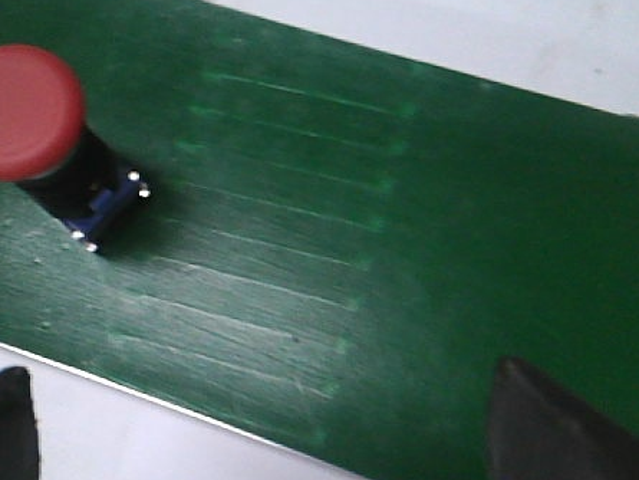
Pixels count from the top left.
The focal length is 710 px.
* **the surface at (141, 42) to the surface at (554, 276) straight line:** 172 millimeters.
* **the surface at (141, 42) camera distance:** 264 millimeters.
* **closer one (the surface at (408, 33), the surface at (193, 197)):** The surface at (193, 197).
* **camera depth of the surface at (233, 177):** 253 millimeters.
